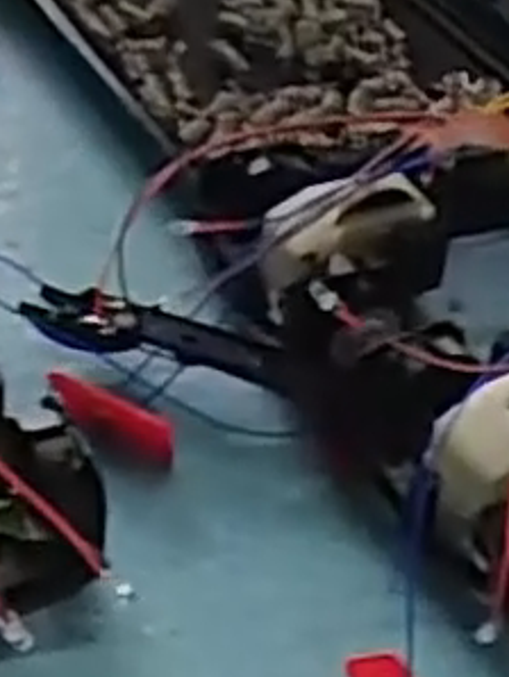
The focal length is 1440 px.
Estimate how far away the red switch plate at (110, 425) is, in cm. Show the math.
Edges: (49, 385), (174, 450)
Actual size: about 3.7 cm
Size in the image = sqrt((174 - 49)^2 + (450 - 385)^2) = 141 px
Distance from the camera = focal length * actual size / size in the image = 1440 * 3.7 / 141 = 37.8 cm
